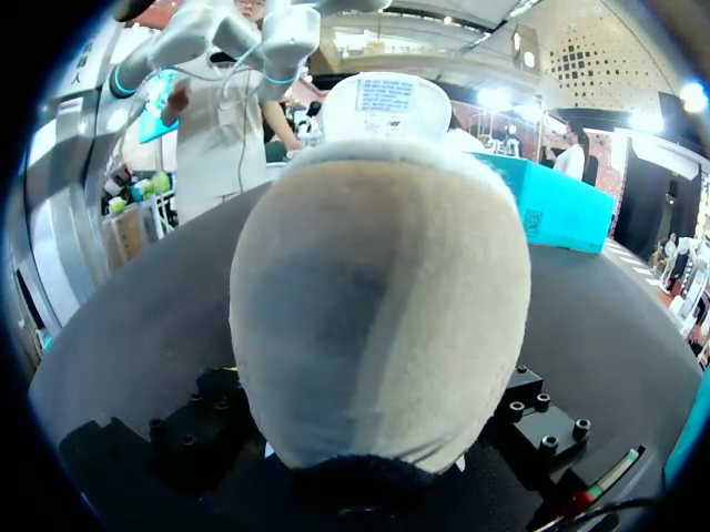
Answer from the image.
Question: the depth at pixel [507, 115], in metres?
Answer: 3.53

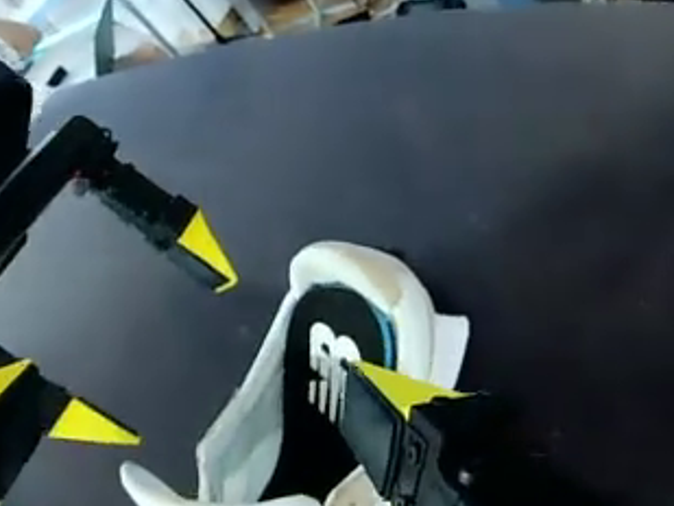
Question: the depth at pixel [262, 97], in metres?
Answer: 0.48

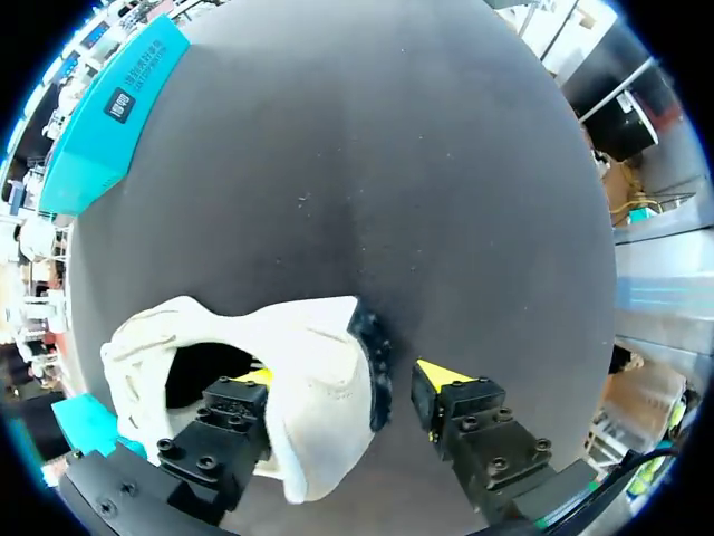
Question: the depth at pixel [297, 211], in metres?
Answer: 0.18

